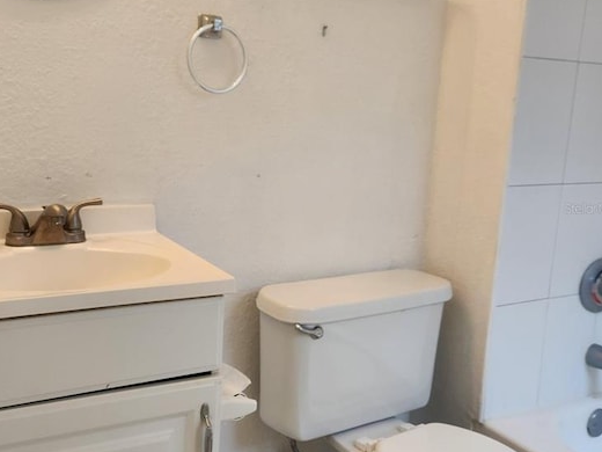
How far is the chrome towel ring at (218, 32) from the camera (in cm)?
141.3
